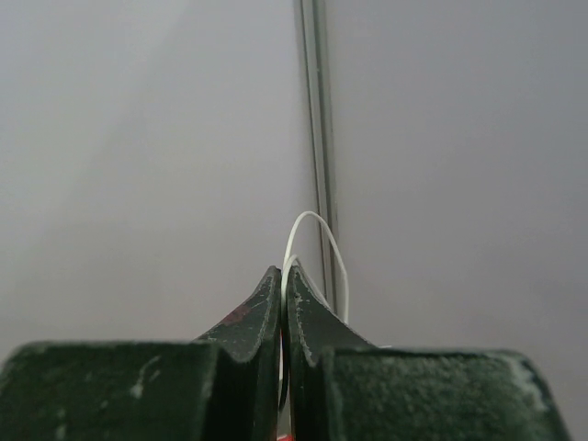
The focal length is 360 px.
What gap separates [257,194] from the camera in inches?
25.40

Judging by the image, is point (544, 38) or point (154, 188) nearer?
point (544, 38)

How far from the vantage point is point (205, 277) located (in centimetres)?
67.0

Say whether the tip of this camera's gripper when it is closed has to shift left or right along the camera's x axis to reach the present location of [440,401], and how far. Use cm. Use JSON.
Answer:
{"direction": "right", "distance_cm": 1.6}

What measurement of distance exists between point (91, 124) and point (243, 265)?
351mm

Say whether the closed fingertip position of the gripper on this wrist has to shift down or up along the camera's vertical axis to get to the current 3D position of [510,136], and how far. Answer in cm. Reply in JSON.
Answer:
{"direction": "up", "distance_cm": 10.7}

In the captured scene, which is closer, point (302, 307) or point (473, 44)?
point (302, 307)

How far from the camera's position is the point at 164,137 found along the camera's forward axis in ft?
1.755

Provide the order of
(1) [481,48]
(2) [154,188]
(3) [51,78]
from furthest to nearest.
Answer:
(2) [154,188] > (3) [51,78] > (1) [481,48]

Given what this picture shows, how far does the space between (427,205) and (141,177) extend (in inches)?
16.46

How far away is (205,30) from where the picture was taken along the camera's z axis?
0.498 meters

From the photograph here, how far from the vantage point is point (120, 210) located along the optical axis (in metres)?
0.552

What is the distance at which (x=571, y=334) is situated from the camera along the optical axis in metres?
0.362

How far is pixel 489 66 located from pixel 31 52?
51.8 centimetres

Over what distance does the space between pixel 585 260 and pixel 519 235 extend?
62 mm

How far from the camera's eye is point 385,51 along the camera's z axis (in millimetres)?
465

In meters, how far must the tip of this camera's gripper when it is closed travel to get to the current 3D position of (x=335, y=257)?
0.627

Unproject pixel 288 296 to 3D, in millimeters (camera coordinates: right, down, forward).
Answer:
(-2, 22, 108)

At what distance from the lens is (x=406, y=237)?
1.772 ft

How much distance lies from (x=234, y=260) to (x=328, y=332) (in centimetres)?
61.6

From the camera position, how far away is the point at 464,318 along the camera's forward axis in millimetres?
482

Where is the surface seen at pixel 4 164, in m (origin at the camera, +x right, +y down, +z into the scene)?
(-0.376, -0.076, 0.462)

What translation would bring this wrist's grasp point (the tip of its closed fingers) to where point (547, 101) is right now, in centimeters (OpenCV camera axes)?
(23.1, -13.0, 17.0)

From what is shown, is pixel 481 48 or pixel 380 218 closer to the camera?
pixel 481 48

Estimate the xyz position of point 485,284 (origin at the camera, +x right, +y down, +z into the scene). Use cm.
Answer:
(23.4, 7.4, 43.6)

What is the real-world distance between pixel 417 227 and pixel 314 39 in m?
0.324

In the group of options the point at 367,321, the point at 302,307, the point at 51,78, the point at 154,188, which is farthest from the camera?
the point at 367,321
